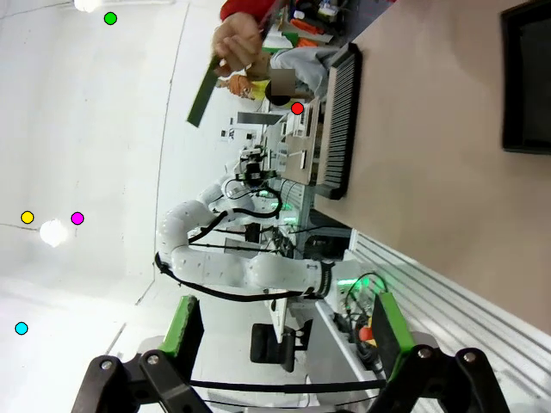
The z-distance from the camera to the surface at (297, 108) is 2.39 m.
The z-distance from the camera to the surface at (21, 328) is 2.77 m.
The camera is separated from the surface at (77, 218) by 4.89 m.
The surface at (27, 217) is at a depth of 4.60 m.
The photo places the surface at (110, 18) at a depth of 4.28 m.
